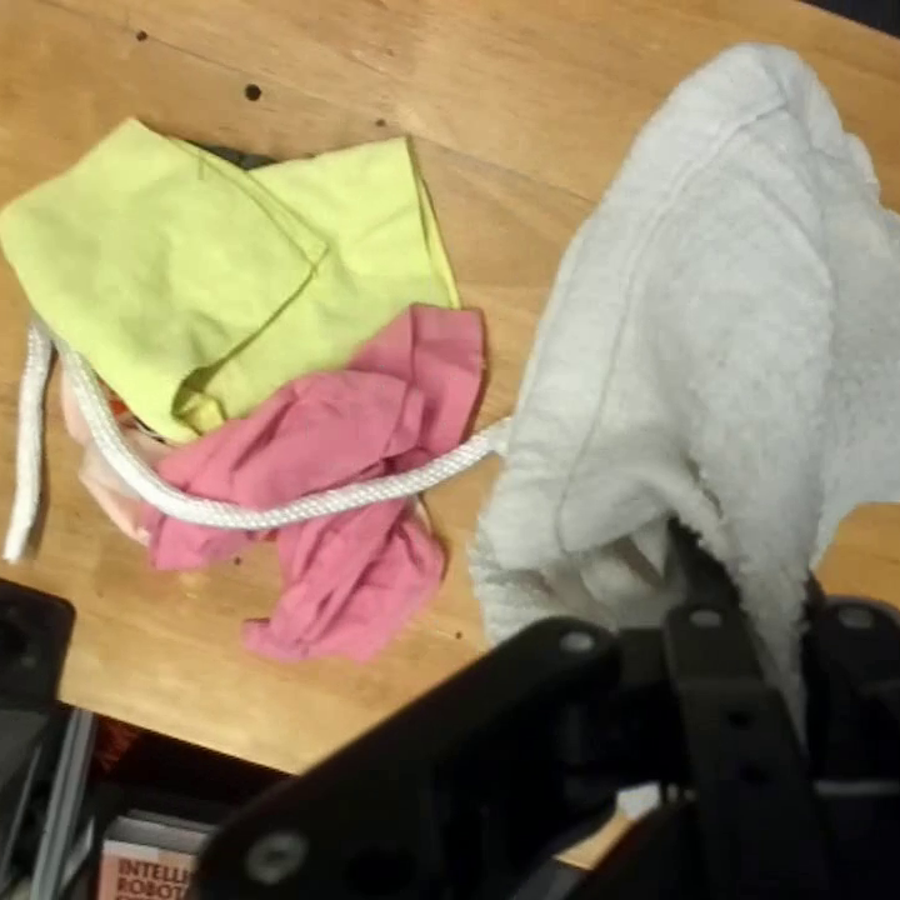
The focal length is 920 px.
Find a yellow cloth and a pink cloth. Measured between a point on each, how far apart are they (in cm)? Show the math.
Yellow cloth: pixel (211, 273), depth ≈ 50.7 cm
Pink cloth: pixel (355, 423), depth ≈ 50.0 cm
Offset in the image plane ≈ 11.6 cm
Depth offset = 50.7 - 50.0 = 0.7 cm
Straight-line distance = √(offset in the image plane² + depth offset²) = √(11.6² + 0.7²) = 11.6 cm
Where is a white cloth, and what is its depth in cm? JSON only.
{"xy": [761, 389], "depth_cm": 15.2}
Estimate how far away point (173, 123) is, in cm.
55.7
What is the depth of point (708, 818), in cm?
8.2
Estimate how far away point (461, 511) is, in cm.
61.8
